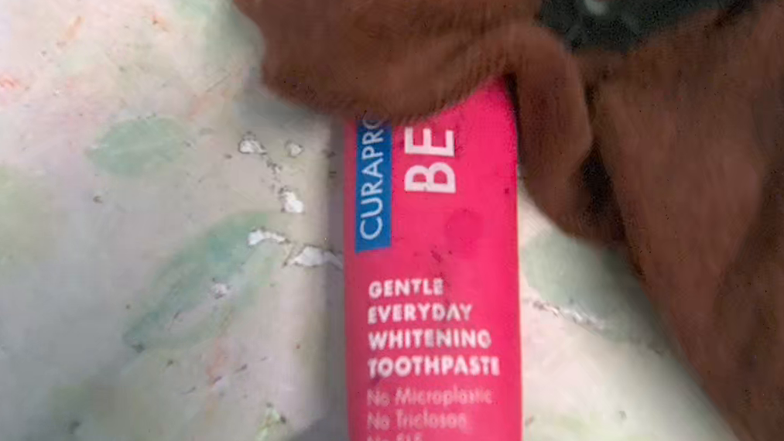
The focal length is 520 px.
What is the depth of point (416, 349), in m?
0.083
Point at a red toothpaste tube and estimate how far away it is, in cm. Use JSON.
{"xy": [430, 176], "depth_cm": 8.9}
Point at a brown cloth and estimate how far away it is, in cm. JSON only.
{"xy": [719, 149], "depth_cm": 10.3}
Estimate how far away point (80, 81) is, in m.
0.116
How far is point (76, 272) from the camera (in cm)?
10.5
